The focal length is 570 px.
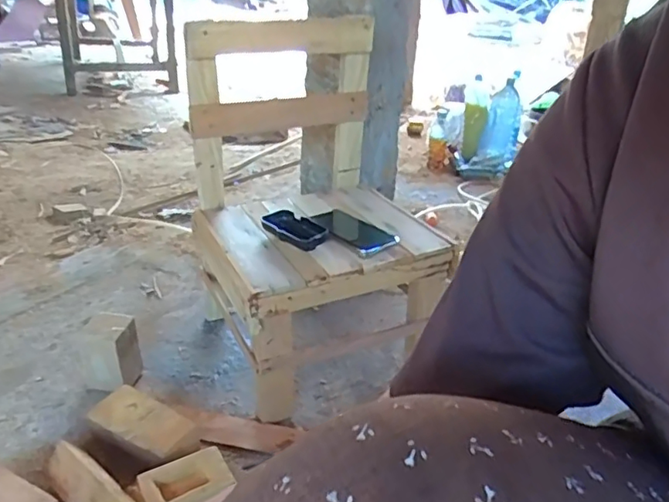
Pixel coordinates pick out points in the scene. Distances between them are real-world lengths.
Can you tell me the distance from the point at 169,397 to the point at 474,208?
36.81 inches

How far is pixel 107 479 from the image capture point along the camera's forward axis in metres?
0.670

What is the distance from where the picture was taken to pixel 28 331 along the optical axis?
1.007 metres

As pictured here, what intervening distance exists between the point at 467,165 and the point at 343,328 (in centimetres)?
103.7

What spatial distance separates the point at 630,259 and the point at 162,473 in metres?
0.625

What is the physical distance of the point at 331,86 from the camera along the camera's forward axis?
1.082 metres

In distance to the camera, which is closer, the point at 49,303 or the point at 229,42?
the point at 229,42

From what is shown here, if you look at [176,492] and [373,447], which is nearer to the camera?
[373,447]

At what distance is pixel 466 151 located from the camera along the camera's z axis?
196.1 cm

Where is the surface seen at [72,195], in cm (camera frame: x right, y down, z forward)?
(-76.6, -16.4, 167.0)

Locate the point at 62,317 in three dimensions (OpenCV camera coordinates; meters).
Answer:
(-0.502, 0.122, 1.054)

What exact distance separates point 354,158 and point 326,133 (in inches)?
5.04

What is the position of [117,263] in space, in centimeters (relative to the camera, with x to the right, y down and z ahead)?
(-47.9, 2.8, 126.6)

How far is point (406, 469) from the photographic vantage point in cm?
13.9

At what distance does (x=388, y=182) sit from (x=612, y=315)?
1003 mm

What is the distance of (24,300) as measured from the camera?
111.3 centimetres

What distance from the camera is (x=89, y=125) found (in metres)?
2.614

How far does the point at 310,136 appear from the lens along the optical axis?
3.756ft

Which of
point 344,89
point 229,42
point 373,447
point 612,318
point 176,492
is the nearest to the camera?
point 373,447

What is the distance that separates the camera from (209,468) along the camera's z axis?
2.298ft

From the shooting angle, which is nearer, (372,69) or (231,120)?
(231,120)

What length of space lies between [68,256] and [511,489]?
1300 mm

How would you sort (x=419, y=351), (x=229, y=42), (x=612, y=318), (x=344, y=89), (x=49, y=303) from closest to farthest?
(x=612, y=318) → (x=419, y=351) → (x=229, y=42) → (x=344, y=89) → (x=49, y=303)
